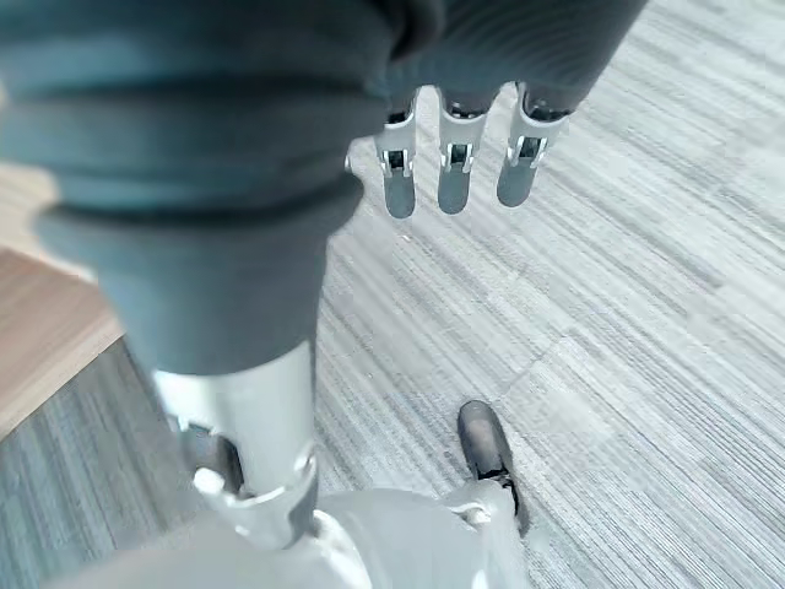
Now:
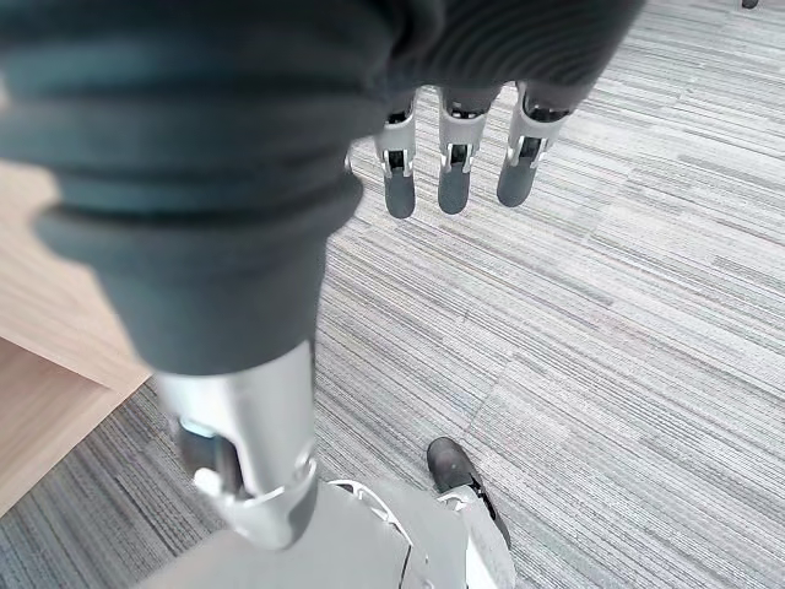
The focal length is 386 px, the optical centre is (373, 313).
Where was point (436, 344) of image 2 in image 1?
[478, 299]
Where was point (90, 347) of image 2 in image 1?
hidden
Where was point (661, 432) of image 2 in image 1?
[732, 460]
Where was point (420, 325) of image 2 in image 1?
[465, 275]
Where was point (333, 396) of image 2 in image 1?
[356, 336]
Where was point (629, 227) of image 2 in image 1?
[777, 185]
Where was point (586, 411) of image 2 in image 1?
[643, 414]
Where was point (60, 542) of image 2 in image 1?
[92, 425]
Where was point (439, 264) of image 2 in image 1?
hidden
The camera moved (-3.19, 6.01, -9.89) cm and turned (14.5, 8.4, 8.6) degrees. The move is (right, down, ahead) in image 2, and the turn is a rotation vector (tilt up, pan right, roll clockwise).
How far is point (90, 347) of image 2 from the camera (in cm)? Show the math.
Match in image 1: hidden, so can't triangulate
Depth ≈ 64.7 cm
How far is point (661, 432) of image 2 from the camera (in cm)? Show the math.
Match in image 1: (732, 460)
Lens distortion: small
Without the rotation = (732, 460) rotated by (-14.5, -8.4, -8.6) degrees = (694, 504)
Disparity in y = 504 − 432 = 72 px
Pixels from centre = 504 − 313 = 191 px
Depth = (focal length × move down − pixels from centre × move ahead) / disparity = (386 × 6.01 − 191 × (-9.89)) / 72 = (2319.86 − (-1888.99)) / 72 = 4208.85 / 72 = 58.5 cm
